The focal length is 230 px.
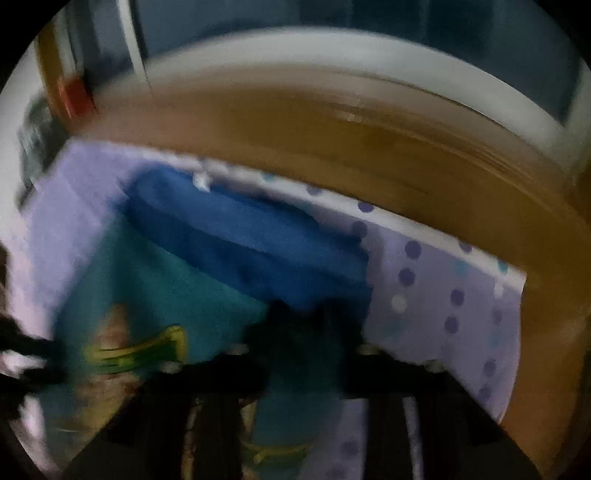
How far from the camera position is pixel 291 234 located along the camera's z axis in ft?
0.471

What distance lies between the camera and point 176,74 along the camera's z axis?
0.858 feet

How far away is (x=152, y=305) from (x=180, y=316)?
26 millimetres

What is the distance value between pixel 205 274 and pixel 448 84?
0.901ft

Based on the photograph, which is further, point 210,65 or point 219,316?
point 210,65

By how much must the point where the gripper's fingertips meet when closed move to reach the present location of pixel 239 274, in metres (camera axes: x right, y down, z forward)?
(-0.038, -0.019, 0.011)

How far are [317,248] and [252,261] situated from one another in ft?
0.134

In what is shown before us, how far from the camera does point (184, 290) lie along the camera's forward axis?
0.141m

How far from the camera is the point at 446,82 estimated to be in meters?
0.139

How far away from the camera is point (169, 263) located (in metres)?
0.149

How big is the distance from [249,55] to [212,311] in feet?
0.962

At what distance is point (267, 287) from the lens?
0.137m

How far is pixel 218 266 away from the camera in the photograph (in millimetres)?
143

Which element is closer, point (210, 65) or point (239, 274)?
point (239, 274)

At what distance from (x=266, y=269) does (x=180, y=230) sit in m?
0.076

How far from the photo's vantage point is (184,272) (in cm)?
14.6

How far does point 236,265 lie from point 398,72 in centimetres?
23.3

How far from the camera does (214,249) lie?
0.477 ft

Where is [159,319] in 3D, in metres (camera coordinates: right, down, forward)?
(-0.098, 0.051, 0.132)

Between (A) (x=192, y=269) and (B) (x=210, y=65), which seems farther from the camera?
(B) (x=210, y=65)

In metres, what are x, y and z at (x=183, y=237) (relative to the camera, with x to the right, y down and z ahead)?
(-0.084, -0.007, 0.152)

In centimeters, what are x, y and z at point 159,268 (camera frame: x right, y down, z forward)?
(-10.4, 1.6, 14.7)

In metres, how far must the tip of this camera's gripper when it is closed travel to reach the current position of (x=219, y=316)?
0.052
